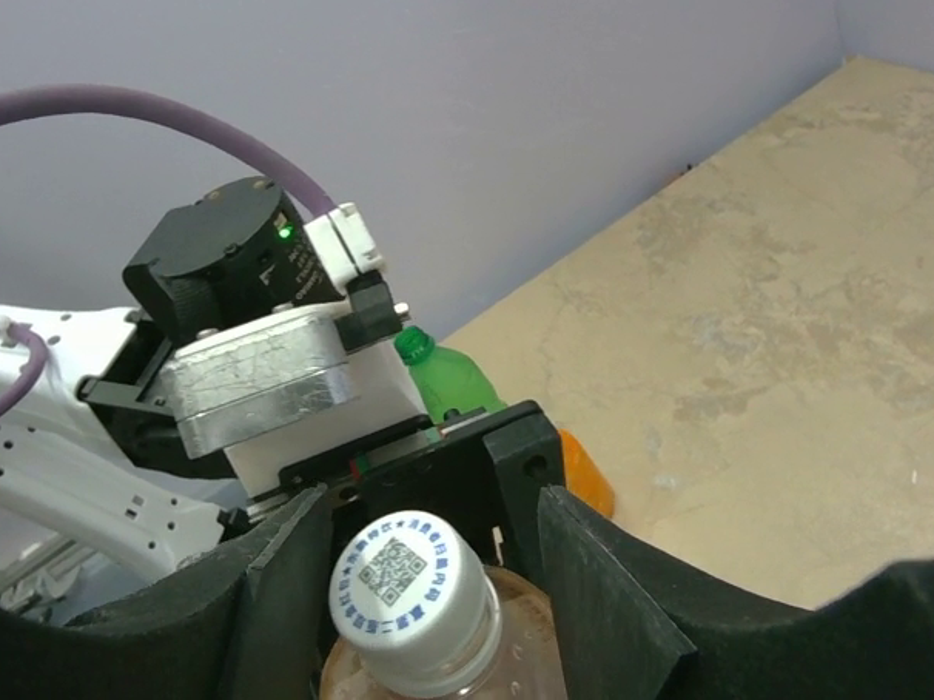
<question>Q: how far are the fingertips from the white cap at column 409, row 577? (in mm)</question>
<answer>30</answer>
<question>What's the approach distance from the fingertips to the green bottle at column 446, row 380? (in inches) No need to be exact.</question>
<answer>12</answer>
